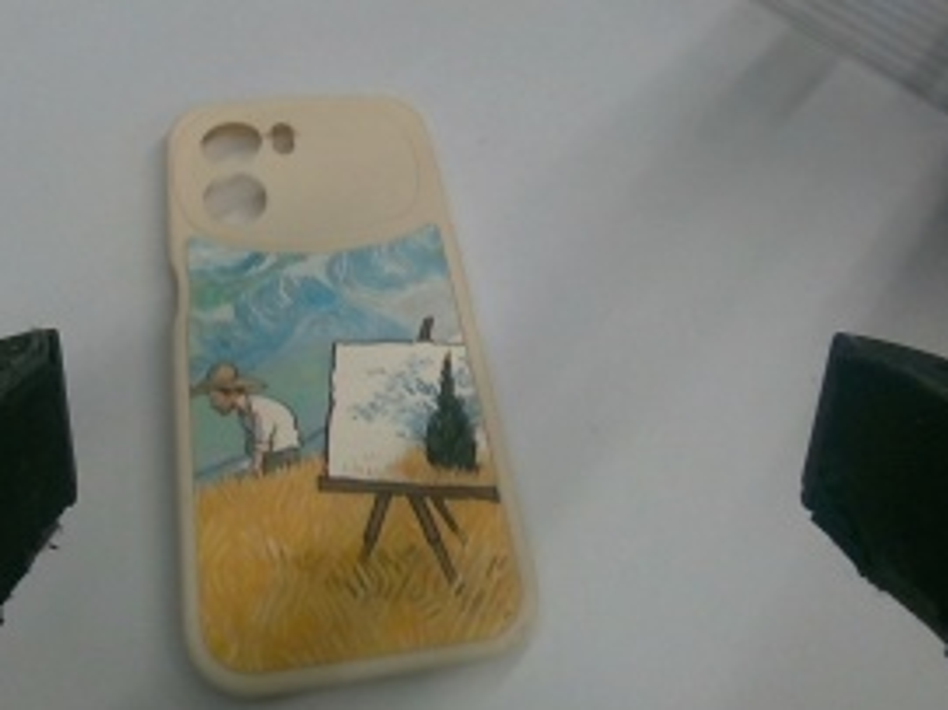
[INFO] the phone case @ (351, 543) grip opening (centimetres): 8.0
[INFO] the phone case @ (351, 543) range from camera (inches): 6.8
